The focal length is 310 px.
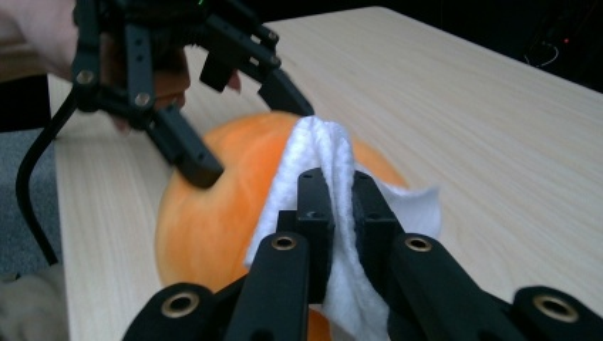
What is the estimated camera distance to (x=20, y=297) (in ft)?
0.901

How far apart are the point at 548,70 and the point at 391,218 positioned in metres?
1.843

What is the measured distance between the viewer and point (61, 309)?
270 millimetres

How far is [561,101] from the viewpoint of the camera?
0.384 m

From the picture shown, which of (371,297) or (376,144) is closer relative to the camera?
(371,297)

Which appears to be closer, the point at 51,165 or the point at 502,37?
the point at 51,165

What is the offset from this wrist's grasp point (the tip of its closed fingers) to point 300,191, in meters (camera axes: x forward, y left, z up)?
(-0.027, 0.009, 0.001)

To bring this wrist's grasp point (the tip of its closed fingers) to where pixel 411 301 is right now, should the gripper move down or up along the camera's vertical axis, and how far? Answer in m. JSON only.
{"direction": "down", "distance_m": 0.018}

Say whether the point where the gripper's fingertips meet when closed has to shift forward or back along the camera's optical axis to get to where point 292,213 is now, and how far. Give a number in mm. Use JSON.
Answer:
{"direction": "back", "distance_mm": 27}

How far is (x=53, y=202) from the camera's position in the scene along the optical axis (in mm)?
1103

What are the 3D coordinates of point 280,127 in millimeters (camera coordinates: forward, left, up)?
(142, 9, 20)

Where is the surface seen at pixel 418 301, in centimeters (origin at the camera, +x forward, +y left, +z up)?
(5.4, -2.1, -2.3)

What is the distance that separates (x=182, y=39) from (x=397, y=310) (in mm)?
182

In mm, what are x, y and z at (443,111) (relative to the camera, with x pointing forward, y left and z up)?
(354, -163, 68)

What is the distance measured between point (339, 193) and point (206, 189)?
62mm

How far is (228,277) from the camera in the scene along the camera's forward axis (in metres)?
0.095

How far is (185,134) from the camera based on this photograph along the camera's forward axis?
0.140 metres

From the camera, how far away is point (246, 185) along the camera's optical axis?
111 millimetres

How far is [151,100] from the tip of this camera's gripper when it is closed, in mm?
91

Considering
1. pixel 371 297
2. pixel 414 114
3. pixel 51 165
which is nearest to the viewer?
pixel 371 297

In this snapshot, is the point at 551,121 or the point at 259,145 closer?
the point at 259,145

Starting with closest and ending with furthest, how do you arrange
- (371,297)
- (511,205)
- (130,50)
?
(371,297), (130,50), (511,205)

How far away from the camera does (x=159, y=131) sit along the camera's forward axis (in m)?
0.144

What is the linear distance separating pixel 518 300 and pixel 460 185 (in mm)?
235

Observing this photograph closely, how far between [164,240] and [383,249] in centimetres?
8.7

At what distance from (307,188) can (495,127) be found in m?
0.329

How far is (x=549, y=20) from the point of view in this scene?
1386 mm
